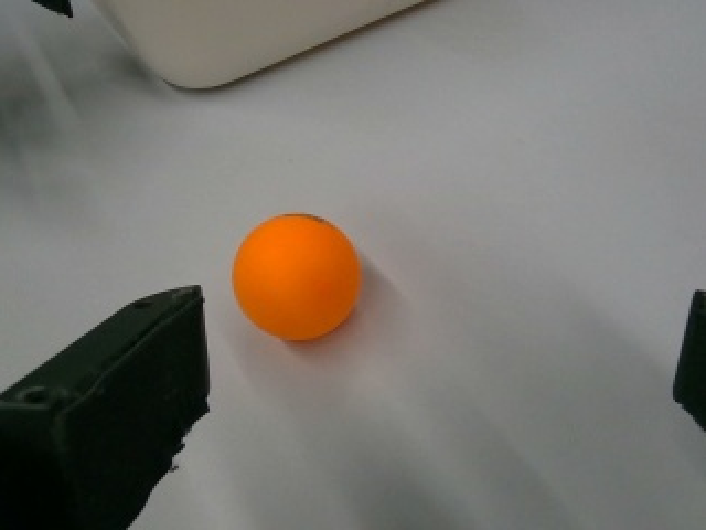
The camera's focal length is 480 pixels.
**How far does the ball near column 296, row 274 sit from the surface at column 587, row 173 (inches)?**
5.3 inches

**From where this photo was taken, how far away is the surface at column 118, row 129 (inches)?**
10.1 inches

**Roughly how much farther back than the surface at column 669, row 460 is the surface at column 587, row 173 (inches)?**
2.7 inches

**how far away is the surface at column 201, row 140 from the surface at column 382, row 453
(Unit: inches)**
7.0 inches

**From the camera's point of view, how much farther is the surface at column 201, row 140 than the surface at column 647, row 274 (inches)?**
3.3 inches

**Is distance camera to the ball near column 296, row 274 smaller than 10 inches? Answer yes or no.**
yes

